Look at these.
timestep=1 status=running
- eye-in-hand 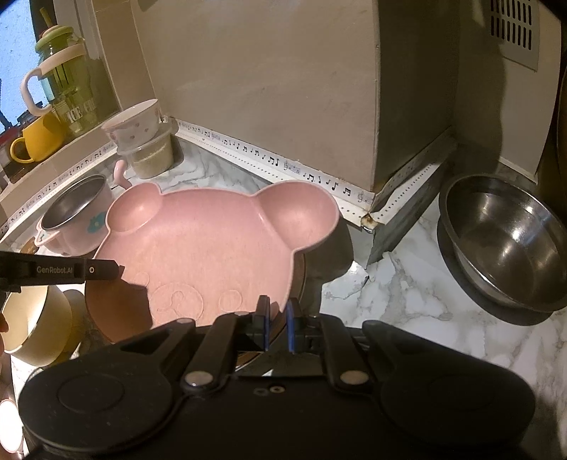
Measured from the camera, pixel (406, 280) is 22.4 cm away.
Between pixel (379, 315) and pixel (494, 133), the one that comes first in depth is pixel (379, 315).
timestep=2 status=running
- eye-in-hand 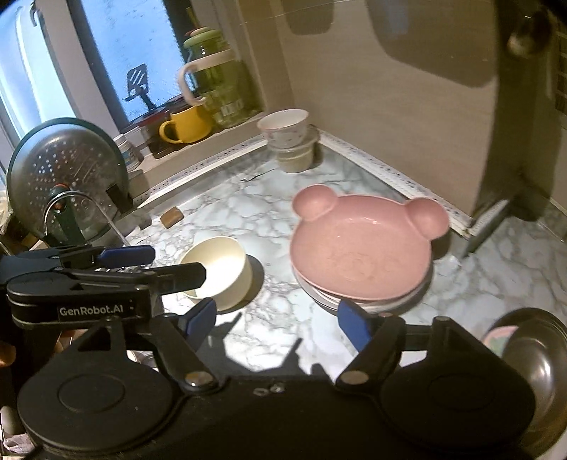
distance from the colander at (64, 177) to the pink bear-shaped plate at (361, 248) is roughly 61.4 cm
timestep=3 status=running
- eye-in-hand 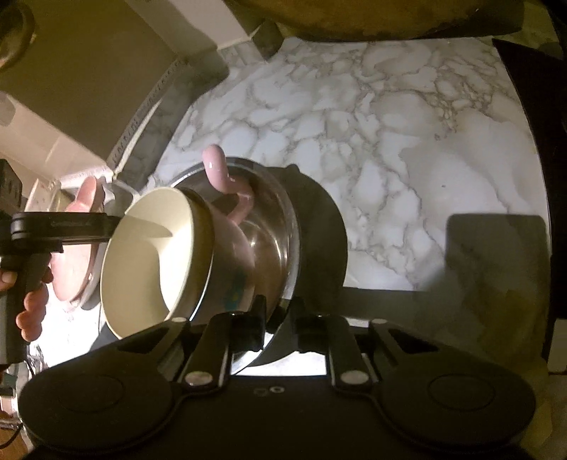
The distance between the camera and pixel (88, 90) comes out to 25.1 cm.
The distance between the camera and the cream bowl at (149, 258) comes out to 18.2 cm.
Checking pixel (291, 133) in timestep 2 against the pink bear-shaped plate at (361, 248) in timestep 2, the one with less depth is the pink bear-shaped plate at (361, 248) in timestep 2.
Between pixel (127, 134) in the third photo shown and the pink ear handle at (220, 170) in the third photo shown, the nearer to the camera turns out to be the pink ear handle at (220, 170) in the third photo shown.
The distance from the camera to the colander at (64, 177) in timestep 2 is 42.6 cm.
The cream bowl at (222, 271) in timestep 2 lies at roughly 43.2 cm from the camera.
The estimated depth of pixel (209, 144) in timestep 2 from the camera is 57.1 cm.
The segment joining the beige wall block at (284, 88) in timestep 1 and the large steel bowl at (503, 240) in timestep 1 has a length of 29.0 cm.
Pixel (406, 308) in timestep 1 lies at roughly 20.5 cm from the camera.
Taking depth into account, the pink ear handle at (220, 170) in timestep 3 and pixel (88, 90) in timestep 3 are 29.7 cm apart.
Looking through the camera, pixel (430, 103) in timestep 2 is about 26.5 cm away.
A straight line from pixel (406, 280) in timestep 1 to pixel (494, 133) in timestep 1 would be 25.5 cm long.
